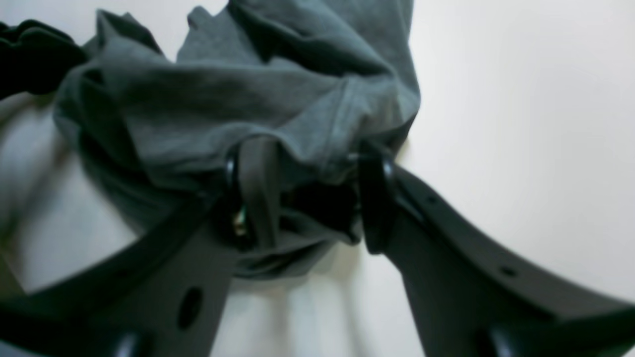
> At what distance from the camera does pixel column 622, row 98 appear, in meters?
0.243
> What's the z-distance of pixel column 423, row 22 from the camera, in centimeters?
24.4
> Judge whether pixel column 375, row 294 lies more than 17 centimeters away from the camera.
yes
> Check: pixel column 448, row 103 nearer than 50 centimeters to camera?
yes
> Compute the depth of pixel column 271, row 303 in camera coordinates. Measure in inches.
8.6
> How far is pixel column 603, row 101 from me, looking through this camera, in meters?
0.242
